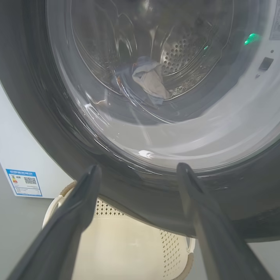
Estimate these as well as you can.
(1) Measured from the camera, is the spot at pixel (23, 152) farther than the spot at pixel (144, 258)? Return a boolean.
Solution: False
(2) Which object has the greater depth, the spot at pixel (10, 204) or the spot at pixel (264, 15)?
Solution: The spot at pixel (10, 204)
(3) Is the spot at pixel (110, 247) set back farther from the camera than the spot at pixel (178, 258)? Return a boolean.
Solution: True
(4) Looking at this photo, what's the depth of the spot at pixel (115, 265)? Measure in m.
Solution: 0.448 m
